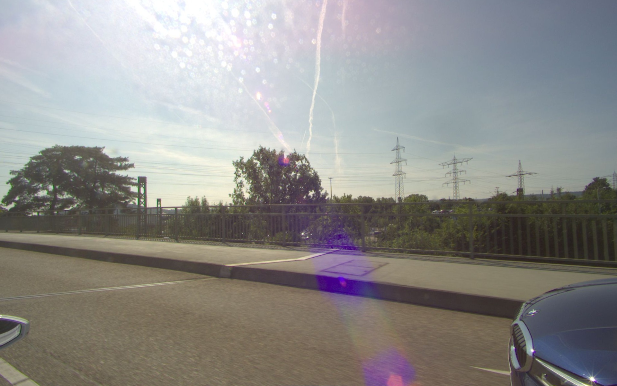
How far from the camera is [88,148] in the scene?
32028 millimetres

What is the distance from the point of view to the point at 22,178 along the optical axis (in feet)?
98.8

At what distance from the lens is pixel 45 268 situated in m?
7.53

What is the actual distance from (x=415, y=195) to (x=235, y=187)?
36295 millimetres

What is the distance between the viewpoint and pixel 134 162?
3576 cm

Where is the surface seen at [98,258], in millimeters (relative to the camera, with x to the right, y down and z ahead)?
(-5928, 1618, 8892)

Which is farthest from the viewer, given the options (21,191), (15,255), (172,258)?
(21,191)

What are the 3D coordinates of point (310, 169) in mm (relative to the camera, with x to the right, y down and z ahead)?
(347, -5279, 58200)

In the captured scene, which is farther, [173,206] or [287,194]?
[287,194]

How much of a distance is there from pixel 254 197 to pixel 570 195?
42.8 m

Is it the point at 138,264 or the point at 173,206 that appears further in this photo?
the point at 173,206

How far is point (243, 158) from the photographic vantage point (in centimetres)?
5702

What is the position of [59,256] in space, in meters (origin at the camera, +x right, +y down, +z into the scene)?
(-7.36, 1.63, 9.31)

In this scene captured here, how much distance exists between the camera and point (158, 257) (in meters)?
7.53

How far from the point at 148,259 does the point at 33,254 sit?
5.20 m

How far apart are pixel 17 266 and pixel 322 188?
46475mm

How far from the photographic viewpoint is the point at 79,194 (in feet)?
98.6

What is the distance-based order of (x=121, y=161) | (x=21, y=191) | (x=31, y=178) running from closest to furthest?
1. (x=21, y=191)
2. (x=31, y=178)
3. (x=121, y=161)

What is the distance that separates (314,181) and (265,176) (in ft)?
34.2

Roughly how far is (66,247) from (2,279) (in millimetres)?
3957

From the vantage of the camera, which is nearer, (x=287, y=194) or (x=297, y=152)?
(x=287, y=194)

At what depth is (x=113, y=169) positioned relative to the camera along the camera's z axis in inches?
1405

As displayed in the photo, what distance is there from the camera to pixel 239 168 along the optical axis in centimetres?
5619
